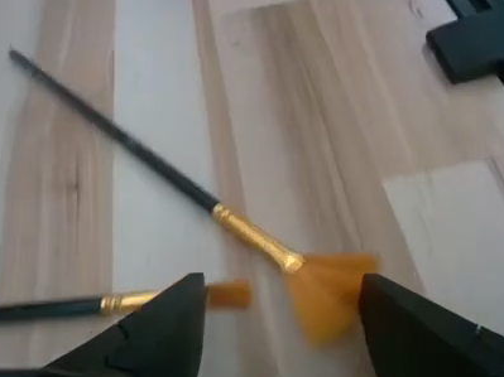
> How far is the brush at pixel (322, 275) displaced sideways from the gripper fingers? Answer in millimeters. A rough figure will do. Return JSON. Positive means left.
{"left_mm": -9}
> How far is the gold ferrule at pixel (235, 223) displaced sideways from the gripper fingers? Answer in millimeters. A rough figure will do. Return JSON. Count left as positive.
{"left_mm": 17}
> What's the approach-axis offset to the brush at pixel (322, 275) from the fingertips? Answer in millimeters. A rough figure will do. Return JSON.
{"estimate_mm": 7}
